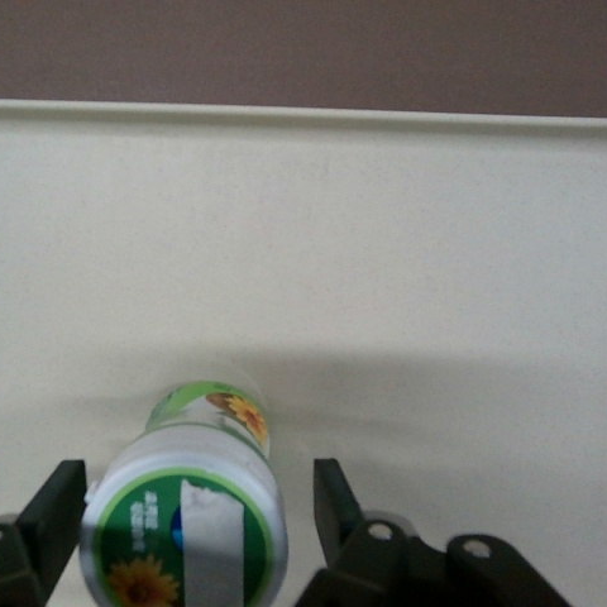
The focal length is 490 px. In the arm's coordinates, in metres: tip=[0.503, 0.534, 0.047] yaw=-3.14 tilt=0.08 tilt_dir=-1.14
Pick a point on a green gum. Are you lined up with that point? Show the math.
Green gum: pixel (189, 519)
Spot straight below the gripper: (201, 471)
Gap right in the picture: about 0.000 m
Gap up in the picture: about 0.000 m
Picture right, in the arm's axes = (cos(yaw), sin(yaw)) = (cos(-3.14), sin(-3.14)) = (-1.000, -0.002)
Picture up, in the arm's axes = (-sin(yaw), cos(yaw)) = (0.002, -1.000)
Move = gap right * picture right + gap up * picture up = 0.000 * (-1.000, -0.002) + 0.000 * (0.002, -1.000) = (0.000, 0.000) m
Goal = tip + move = (0.503, 0.534) + (0.000, 0.000) = (0.503, 0.534) m
Length of the move = sqrt(0.000^2 + 0.000^2) = 0.000 m
Lined up (within 0.02 m)? 0.000 < 0.02, so yes
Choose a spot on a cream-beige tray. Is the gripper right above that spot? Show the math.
Cream-beige tray: pixel (201, 228)
Spot straight below the gripper: (201, 471)
Gap right in the picture: about -0.004 m
Gap up in the picture: about 0.082 m
Picture right, in the arm's axes = (cos(yaw), sin(yaw)) = (cos(-3.14), sin(-3.14)) = (-1.000, -0.002)
Picture up, in the arm's axes = (-sin(yaw), cos(yaw)) = (0.002, -1.000)
Move = gap right * picture right + gap up * picture up = -0.004 * (-1.000, -0.002) + 0.082 * (0.002, -1.000) = (0.004, -0.082) m
Goal = tip + move = (0.503, 0.534) + (0.004, -0.082) = (0.507, 0.452) m
Length of the move = sqrt(0.004^2 + (-0.082)^2) = 0.082 m
Lined up (within 0.02 m)? 0.082 >= 0.02, so no
